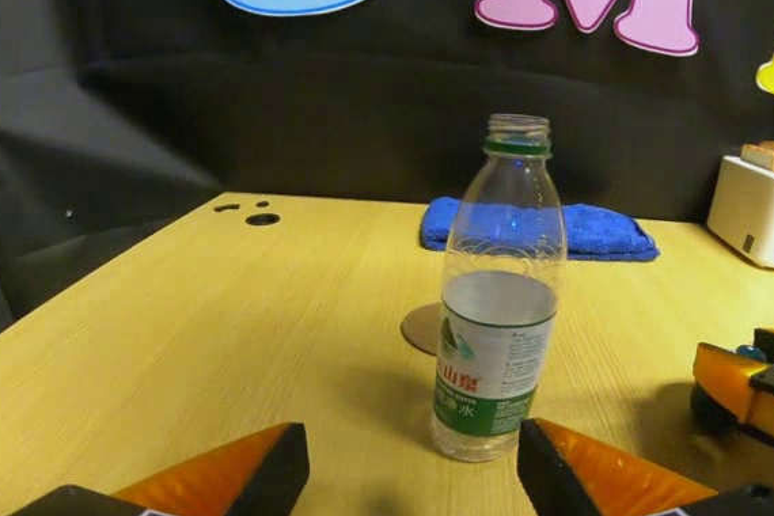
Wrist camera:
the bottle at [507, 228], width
5.5 centimetres
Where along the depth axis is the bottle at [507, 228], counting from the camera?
18.2 centimetres
